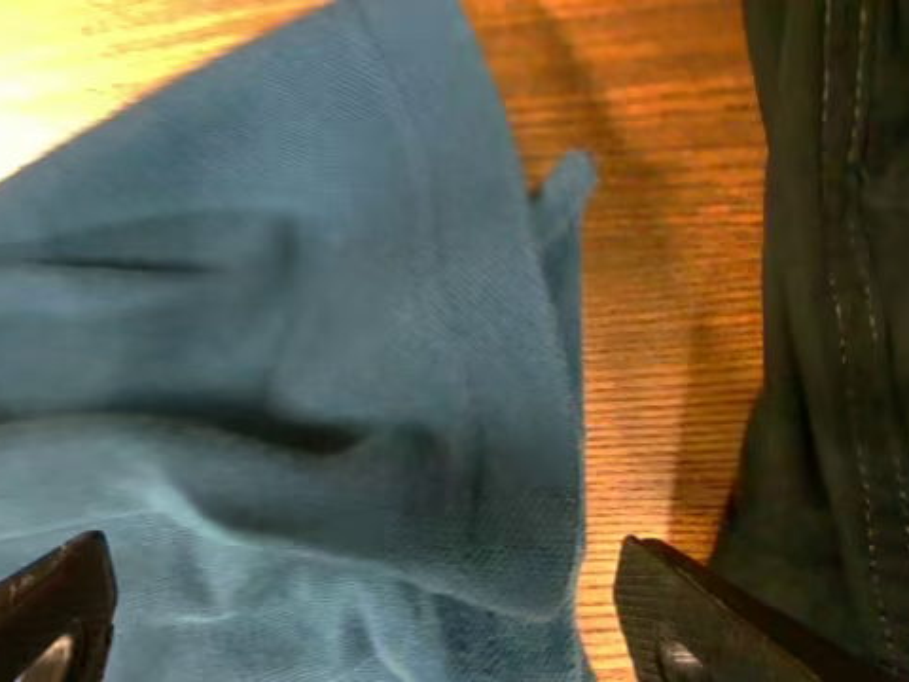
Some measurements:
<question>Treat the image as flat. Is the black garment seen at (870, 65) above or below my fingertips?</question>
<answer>In the image, the black garment seen at (870, 65) is above the fingertips.</answer>
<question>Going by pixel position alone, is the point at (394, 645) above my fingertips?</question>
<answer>Nope.</answer>
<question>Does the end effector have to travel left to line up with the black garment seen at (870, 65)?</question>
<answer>nope</answer>
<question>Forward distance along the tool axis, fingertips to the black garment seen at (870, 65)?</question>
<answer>The black garment seen at (870, 65) is 5.5 cm ahead.</answer>
